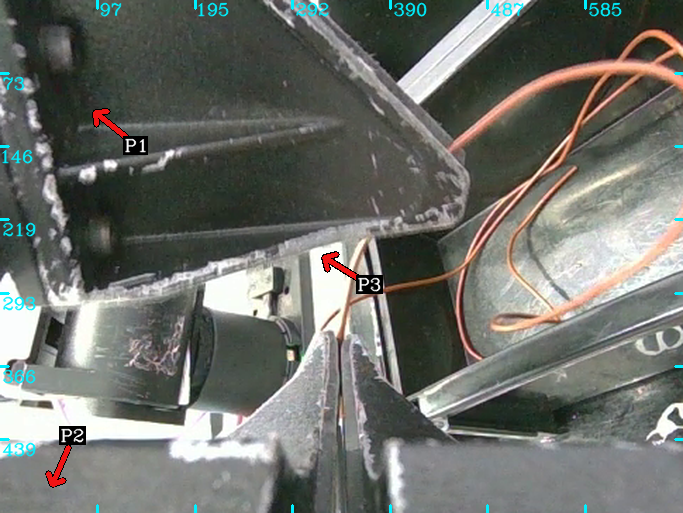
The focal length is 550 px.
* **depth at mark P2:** 3.2 centimeters
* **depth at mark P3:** 36.3 centimeters
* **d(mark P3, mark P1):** 28.5 centimeters
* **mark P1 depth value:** 8.0 centimeters
